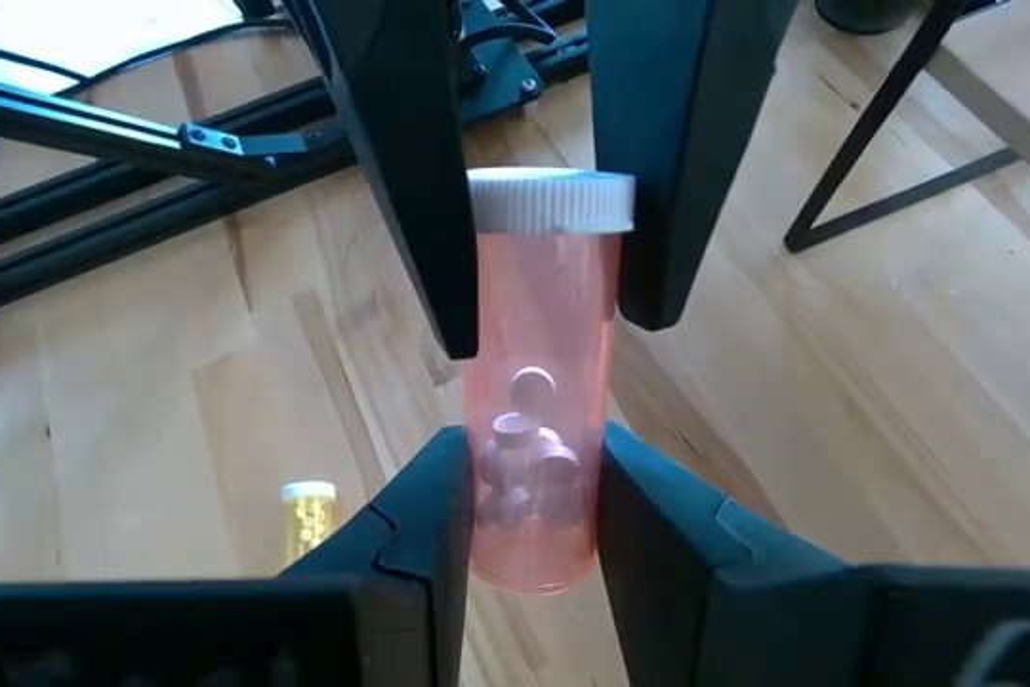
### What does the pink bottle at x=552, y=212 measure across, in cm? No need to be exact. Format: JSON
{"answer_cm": 2}

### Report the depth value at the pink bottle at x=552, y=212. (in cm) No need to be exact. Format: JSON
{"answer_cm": 9}

